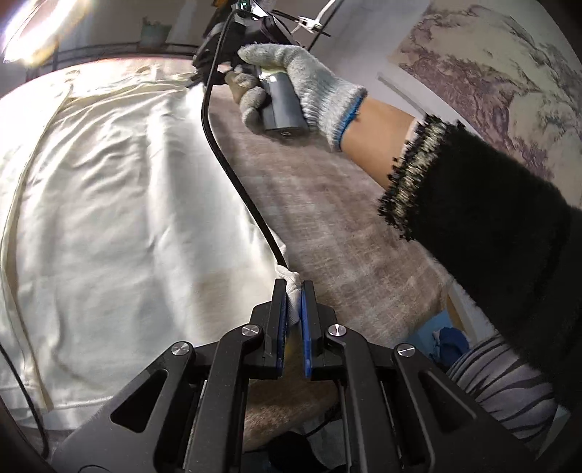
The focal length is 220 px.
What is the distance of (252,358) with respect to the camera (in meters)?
0.068

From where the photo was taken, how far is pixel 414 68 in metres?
0.796

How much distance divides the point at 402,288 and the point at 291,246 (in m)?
0.148

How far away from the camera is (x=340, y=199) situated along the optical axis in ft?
0.914

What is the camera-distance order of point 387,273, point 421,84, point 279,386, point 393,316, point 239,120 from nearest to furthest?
point 279,386 < point 393,316 < point 387,273 < point 239,120 < point 421,84

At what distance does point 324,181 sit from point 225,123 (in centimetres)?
15.5

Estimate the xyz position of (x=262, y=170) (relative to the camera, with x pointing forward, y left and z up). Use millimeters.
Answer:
(242, 33, 66)

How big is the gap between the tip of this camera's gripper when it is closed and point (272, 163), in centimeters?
17.2

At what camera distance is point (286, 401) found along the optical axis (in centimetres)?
11.6

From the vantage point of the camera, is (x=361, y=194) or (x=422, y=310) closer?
(x=422, y=310)

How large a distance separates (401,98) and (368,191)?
991mm

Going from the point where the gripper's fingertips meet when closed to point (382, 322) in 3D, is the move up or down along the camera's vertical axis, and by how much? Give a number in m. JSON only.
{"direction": "down", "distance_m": 0.057}

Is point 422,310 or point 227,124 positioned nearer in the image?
point 422,310

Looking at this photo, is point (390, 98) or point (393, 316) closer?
point (393, 316)

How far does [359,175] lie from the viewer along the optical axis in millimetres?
347

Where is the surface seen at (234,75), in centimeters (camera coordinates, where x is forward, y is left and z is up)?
(19.2, 6.1, 16.5)

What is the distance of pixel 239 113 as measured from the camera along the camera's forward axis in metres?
0.297

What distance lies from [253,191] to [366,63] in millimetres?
1383

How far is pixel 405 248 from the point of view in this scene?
0.953 ft

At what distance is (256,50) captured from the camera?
0.161 metres

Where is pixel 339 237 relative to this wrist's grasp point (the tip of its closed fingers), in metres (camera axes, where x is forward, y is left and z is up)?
(0.104, -0.051, 0.026)

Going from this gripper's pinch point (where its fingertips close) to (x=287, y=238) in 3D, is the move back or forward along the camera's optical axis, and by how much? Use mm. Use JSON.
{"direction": "forward", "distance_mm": 71}

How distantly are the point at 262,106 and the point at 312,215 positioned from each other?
0.122 meters

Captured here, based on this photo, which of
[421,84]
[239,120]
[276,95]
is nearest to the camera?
[276,95]

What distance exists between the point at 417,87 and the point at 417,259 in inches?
40.90

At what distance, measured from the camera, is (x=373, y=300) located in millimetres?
205

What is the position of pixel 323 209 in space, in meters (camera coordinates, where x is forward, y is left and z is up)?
(0.249, -0.036, 0.022)
